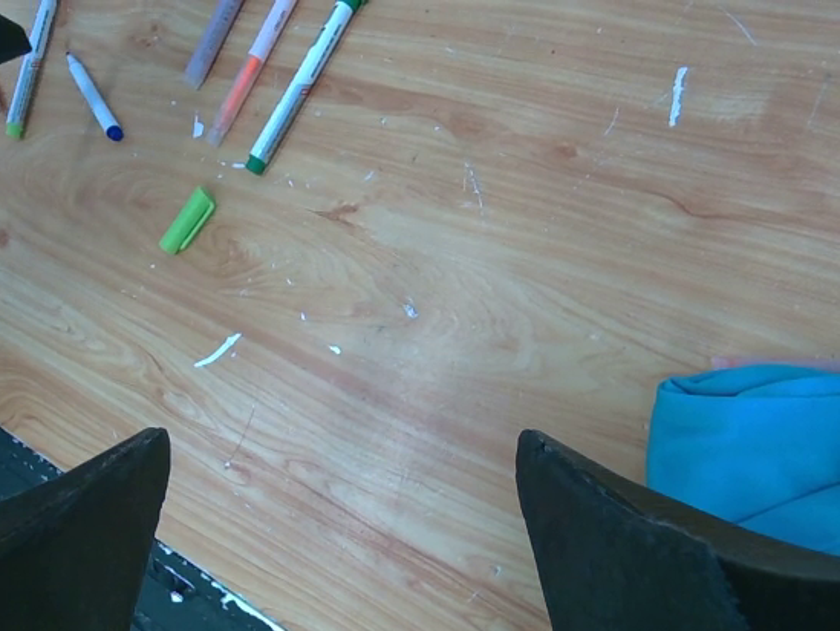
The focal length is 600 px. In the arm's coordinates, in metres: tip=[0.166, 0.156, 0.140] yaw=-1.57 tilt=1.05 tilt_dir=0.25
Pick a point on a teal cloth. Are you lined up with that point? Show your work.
Teal cloth: at (742, 447)
Spot straight below the gripper: (447, 442)
Error right in the image ~ 0.110 m
Error up in the image ~ -0.002 m
Image right, in the arm's axes = (cos(yaw), sin(yaw)) = (cos(-1.57), sin(-1.57)) = (0.001, -1.000)
Image up, in the arm's axes = (-sin(yaw), cos(yaw)) = (1.000, 0.001)
Move = error right * image right + error up * image up = 0.110 * (0.001, -1.000) + (-0.002) * (1.000, 0.001) = (-0.002, -0.110) m
Goal = tip + move = (0.166, 0.156) + (-0.002, -0.110) = (0.164, 0.046) m
Distance to move = sqrt((-0.002)**2 + (-0.110)**2) = 0.110 m
Lined up (within 0.02 m)? 0.110 >= 0.02, so no
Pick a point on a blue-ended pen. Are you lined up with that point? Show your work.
Blue-ended pen: at (107, 121)
Spot straight below the gripper: (447, 442)
Error right in the image ~ -0.210 m
Error up in the image ~ 0.201 m
Image right, in the arm's axes = (cos(yaw), sin(yaw)) = (cos(-1.57), sin(-1.57)) = (0.001, -1.000)
Image up, in the arm's axes = (-sin(yaw), cos(yaw)) = (1.000, 0.001)
Move = error right * image right + error up * image up = -0.210 * (0.001, -1.000) + 0.201 * (1.000, 0.001) = (0.201, 0.210) m
Goal = tip + move = (0.166, 0.156) + (0.201, 0.210) = (0.367, 0.366) m
Distance to move = sqrt(0.201**2 + 0.210**2) = 0.291 m
Lined up (within 0.02 m)? 0.291 >= 0.02, so no
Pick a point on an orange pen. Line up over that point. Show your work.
Orange pen: at (219, 130)
Spot straight below the gripper: (447, 442)
Error right in the image ~ -0.127 m
Error up in the image ~ 0.178 m
Image right, in the arm's axes = (cos(yaw), sin(yaw)) = (cos(-1.57), sin(-1.57)) = (0.001, -1.000)
Image up, in the arm's axes = (-sin(yaw), cos(yaw)) = (1.000, 0.001)
Move = error right * image right + error up * image up = -0.127 * (0.001, -1.000) + 0.178 * (1.000, 0.001) = (0.178, 0.127) m
Goal = tip + move = (0.166, 0.156) + (0.178, 0.127) = (0.344, 0.283) m
Distance to move = sqrt(0.178**2 + 0.127**2) = 0.219 m
Already lined up (within 0.02 m)? 0.219 >= 0.02, so no
